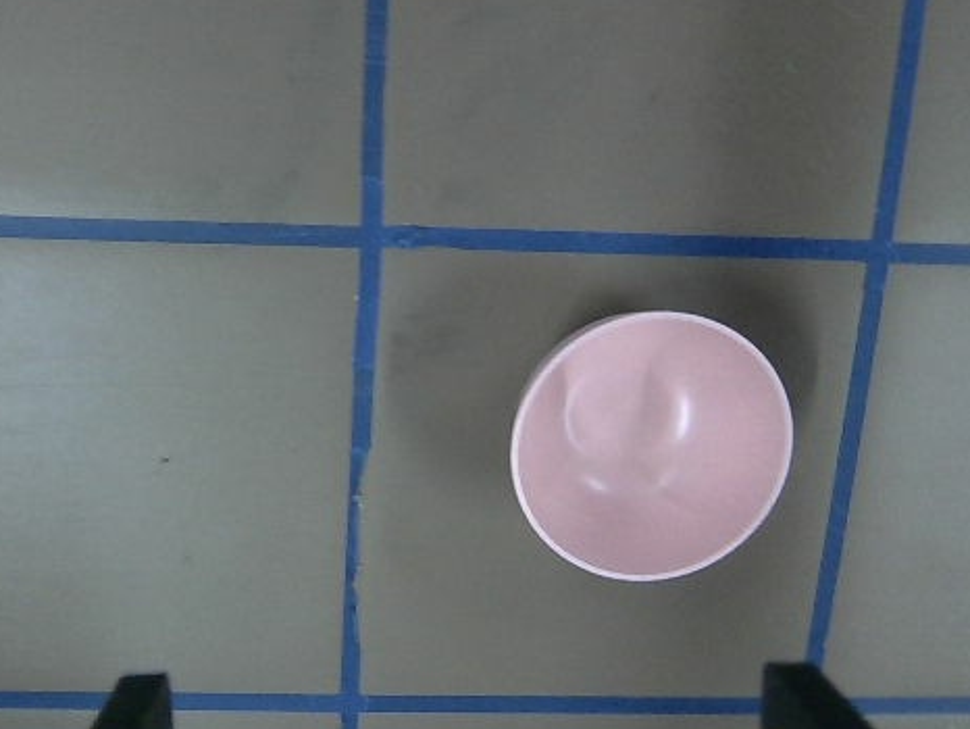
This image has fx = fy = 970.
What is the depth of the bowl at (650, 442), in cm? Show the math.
Physical span ≈ 12.2 cm
Edges: (513, 445), (792, 445)
Apparent span = 792 − 513 = 279 px
Distance from the camera = focal length × physical span / apparent span = 970 × 12.2 / 279 = 42.4 cm
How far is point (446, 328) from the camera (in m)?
0.447
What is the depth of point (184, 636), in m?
0.477
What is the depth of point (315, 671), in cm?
48.4
